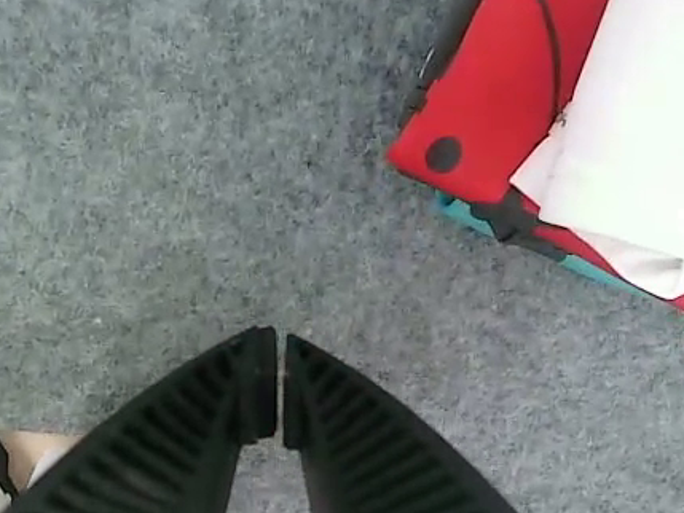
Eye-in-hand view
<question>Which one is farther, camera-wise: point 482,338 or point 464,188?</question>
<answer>point 482,338</answer>
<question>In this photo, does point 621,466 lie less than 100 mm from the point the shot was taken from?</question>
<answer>no</answer>
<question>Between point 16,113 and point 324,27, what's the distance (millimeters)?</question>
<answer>99 mm</answer>
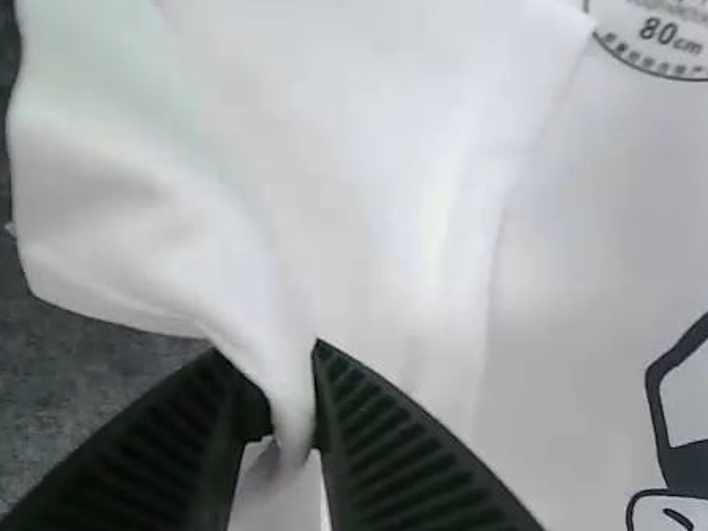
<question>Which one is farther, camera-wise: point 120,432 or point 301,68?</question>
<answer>point 301,68</answer>
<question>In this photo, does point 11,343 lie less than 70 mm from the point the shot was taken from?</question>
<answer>no</answer>
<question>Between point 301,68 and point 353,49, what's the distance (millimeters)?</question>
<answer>11 mm</answer>
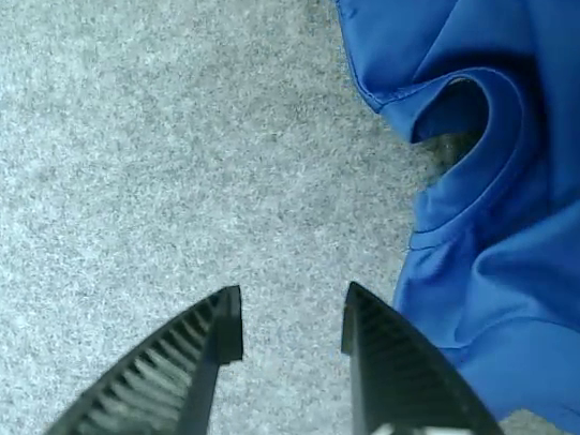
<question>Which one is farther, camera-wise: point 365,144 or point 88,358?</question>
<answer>point 88,358</answer>
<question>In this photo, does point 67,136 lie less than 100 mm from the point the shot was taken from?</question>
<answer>no</answer>
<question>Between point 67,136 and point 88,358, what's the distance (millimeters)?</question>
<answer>139 mm</answer>
